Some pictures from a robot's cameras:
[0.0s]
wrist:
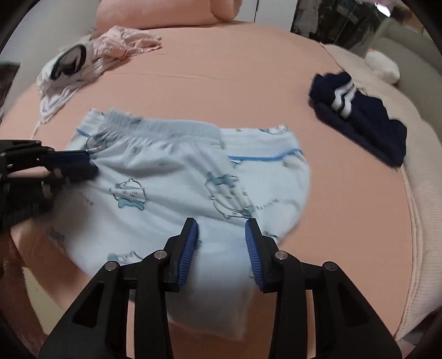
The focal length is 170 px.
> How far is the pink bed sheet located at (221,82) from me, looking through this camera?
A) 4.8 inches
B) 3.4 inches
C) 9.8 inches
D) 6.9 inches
C
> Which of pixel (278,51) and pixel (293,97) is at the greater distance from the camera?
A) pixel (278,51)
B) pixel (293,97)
A
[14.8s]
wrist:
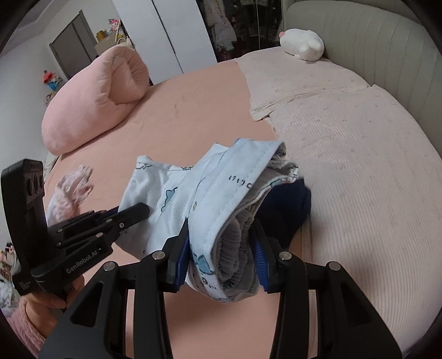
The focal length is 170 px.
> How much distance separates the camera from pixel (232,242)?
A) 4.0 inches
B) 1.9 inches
A
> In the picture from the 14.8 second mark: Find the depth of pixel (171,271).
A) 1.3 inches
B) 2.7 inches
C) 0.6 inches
B
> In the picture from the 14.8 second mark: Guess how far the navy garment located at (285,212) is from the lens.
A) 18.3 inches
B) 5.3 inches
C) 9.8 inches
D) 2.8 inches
C
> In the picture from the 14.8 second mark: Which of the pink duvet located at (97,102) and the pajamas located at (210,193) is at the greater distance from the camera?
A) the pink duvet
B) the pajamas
A
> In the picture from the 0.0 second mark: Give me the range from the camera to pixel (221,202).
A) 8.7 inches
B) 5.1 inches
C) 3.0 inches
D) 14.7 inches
B
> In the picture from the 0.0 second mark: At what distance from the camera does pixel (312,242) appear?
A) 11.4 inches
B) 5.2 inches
B
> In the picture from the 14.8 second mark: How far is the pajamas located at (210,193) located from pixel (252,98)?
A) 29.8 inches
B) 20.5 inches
B
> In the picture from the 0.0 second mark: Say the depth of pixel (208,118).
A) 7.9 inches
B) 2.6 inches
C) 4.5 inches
A
